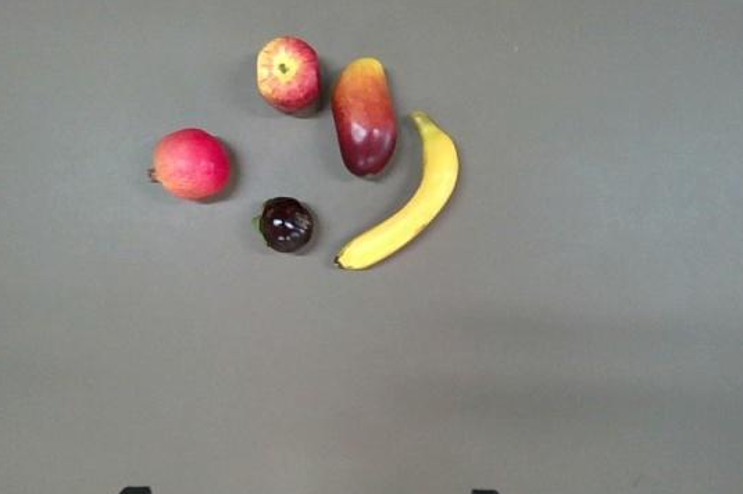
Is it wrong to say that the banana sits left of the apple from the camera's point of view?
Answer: yes
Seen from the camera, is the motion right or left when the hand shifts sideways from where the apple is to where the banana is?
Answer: right
